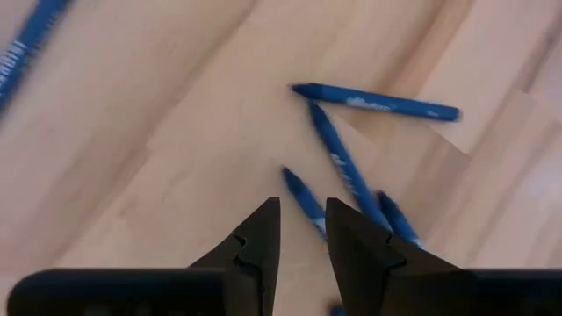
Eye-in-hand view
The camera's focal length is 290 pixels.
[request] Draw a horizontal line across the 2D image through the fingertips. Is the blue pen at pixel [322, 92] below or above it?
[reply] above
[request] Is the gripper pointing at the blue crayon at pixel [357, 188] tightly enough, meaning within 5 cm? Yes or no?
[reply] yes
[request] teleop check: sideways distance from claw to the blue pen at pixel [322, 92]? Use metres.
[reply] 0.010 m right
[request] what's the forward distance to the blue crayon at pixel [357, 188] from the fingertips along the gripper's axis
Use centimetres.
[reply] approximately 2.6 cm
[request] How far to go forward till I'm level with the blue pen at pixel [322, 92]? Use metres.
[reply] approximately 0.041 m
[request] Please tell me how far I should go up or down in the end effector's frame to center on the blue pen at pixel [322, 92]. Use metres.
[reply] 0.038 m up
